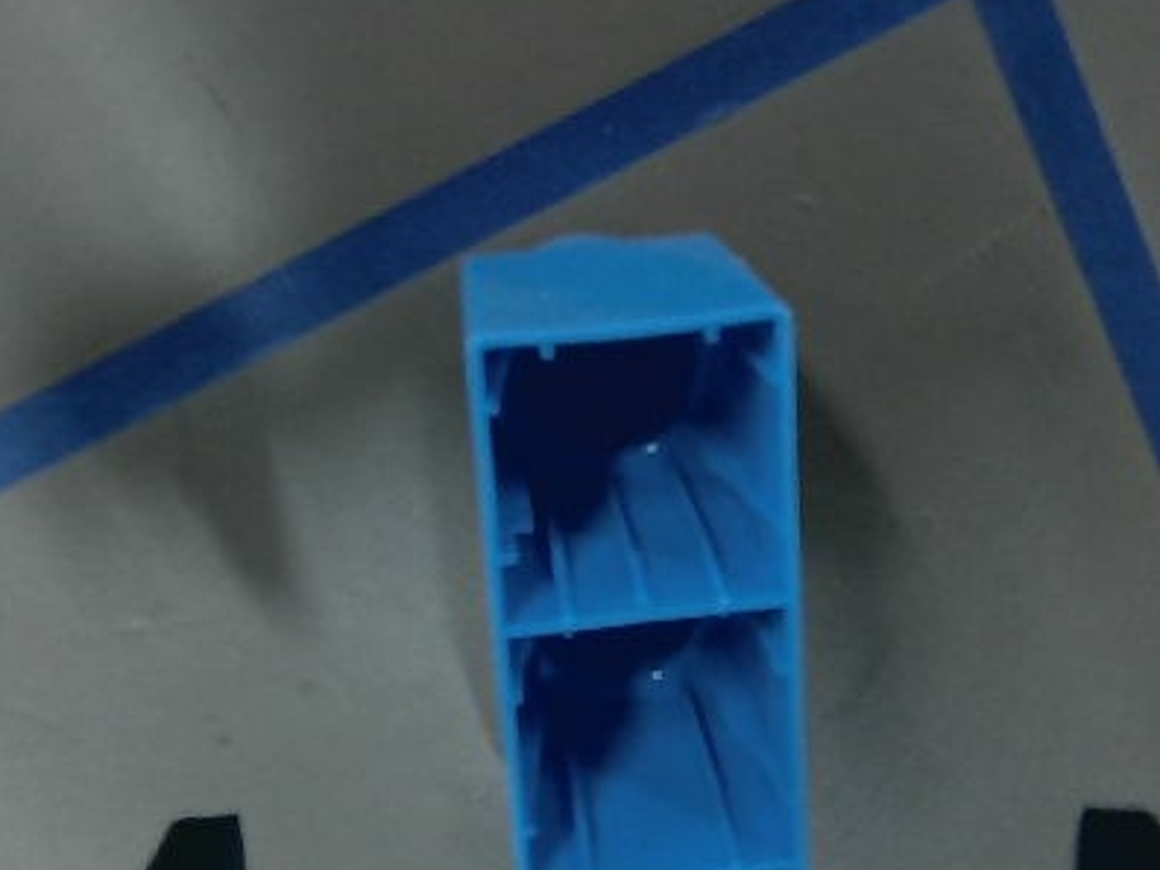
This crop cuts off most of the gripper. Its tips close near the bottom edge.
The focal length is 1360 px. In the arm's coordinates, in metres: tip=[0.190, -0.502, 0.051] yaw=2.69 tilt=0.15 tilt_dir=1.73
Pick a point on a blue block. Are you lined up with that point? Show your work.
Blue block: pixel (628, 361)
Going straight down, the gripper lands at: (666, 832)
Offset right in the image ≈ 0.000 m
Offset up in the image ≈ 0.050 m
Image right, in the arm's axes = (cos(yaw), sin(yaw)) = (cos(2.69), sin(2.69)) = (-0.900, 0.436)
Image up, in the arm's axes = (-sin(yaw), cos(yaw)) = (-0.436, -0.900)
Move = offset right × image right + offset up × image up = 0.000 × (-0.900, 0.436) + 0.050 × (-0.436, -0.900) = (-0.022, -0.045) m
Target = tip + move = (0.190, -0.502) + (-0.022, -0.045) = (0.168, -0.547) m
Distance to move = √((-0.022)² + (-0.045)²) = 0.050 m
Lined up (within 0.02 m)? 0.050 ≥ 0.02, so no
